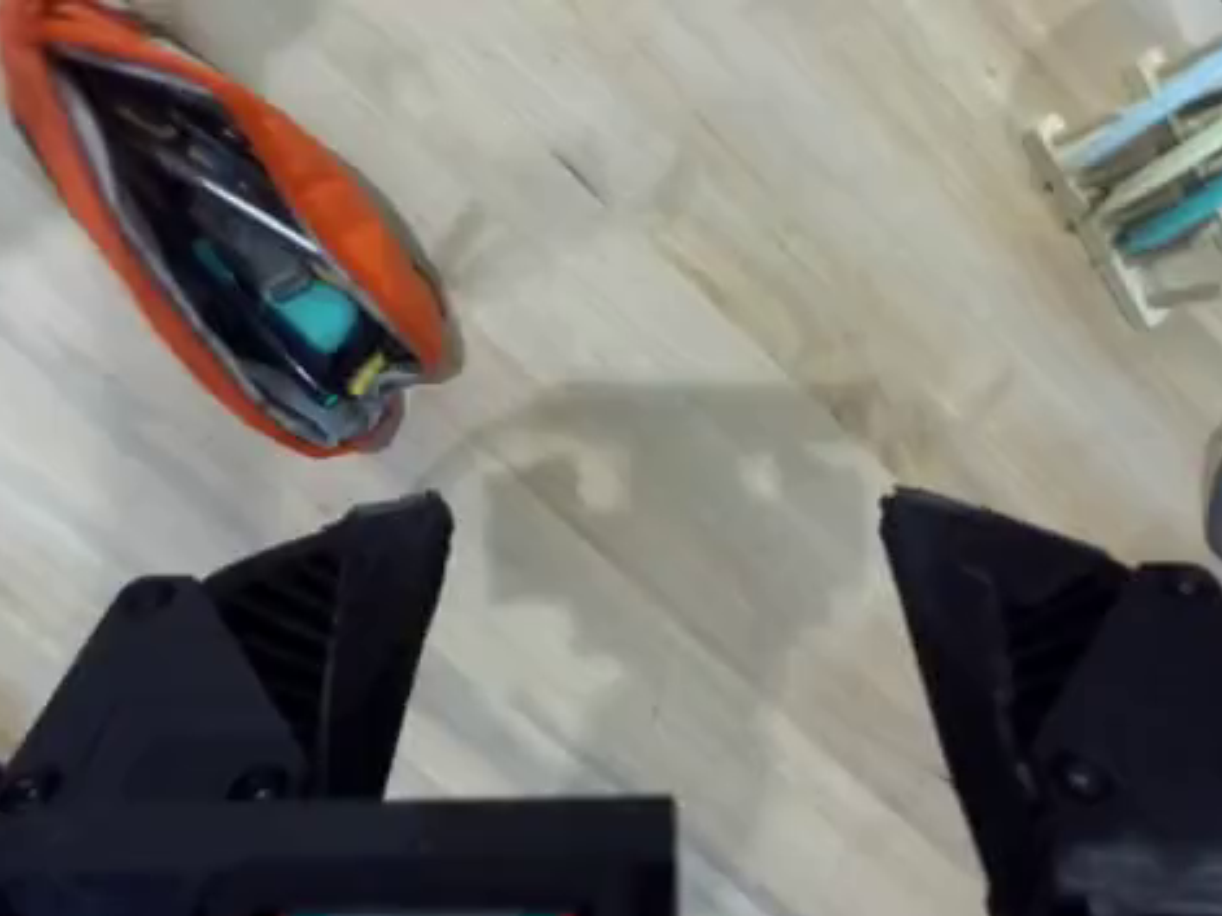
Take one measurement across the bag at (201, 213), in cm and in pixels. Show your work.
Actual size: about 9.2 cm
Edges: (122, 280), (302, 130)
Size in pixels = sqrt((302 - 122)^2 + (280 - 130)^2) = 234 px
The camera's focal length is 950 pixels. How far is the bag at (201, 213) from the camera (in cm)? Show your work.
Depth = focal length * actual size / size in pixels = 950 * 9.2 / 234 = 37.4 cm
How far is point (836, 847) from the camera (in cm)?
52.4
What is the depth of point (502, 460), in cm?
48.5
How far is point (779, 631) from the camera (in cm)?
51.1
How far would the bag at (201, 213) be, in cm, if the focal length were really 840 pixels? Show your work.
Depth = focal length * actual size / size in pixels = 840 * 9.2 / 234 = 33.0 cm
